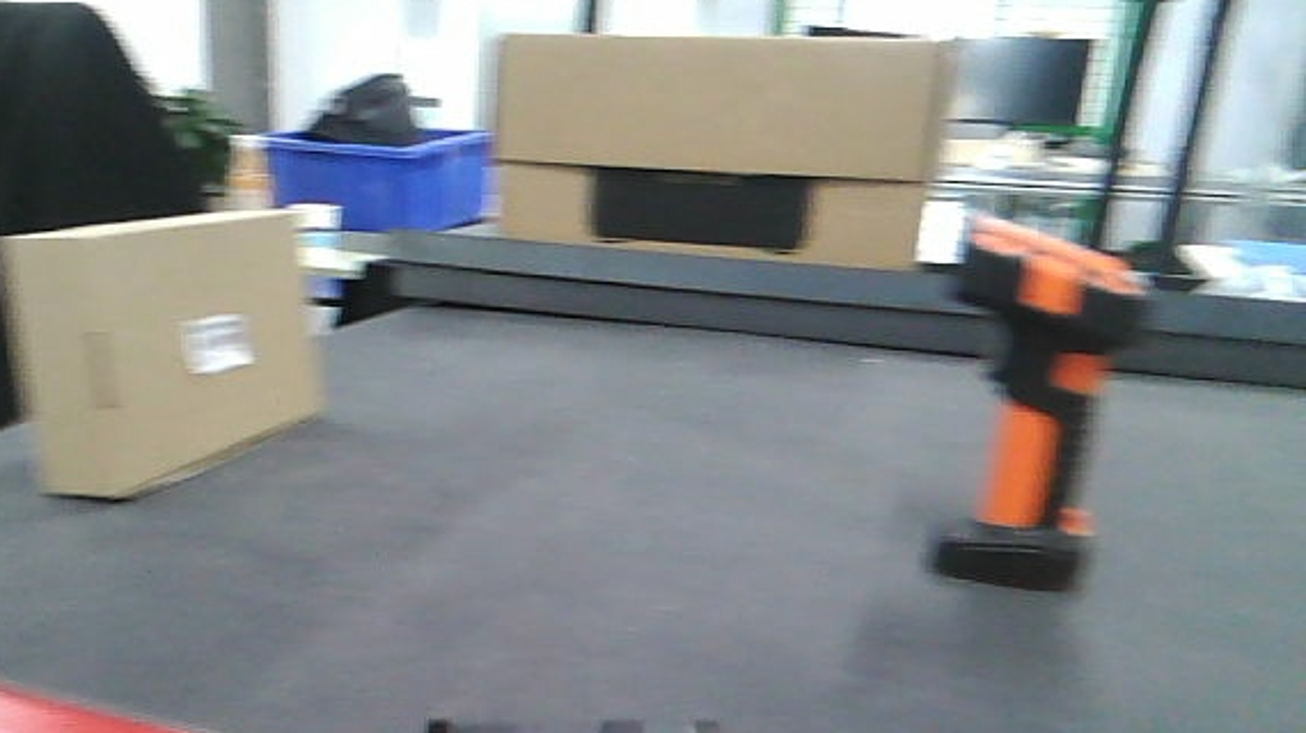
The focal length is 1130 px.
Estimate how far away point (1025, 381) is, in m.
0.533
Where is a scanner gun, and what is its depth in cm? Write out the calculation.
Position in the image: (1036, 397)
Endpoints: (980, 583), (1065, 240)
Span in pixels = √((1065 − 980)² + (583 − 240)²) = 353 px
Real span ≈ 17.2 cm
Distance = focal length × real span / span in pixels = 1130 × 17.2 / 353 = 55.1 cm
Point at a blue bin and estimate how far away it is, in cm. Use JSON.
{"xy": [372, 172], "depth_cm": 202.4}
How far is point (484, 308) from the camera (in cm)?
130.2
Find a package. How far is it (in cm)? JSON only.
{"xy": [156, 353], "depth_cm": 69.8}
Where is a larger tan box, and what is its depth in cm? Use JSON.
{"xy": [716, 152], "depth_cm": 115.9}
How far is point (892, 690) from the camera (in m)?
0.481
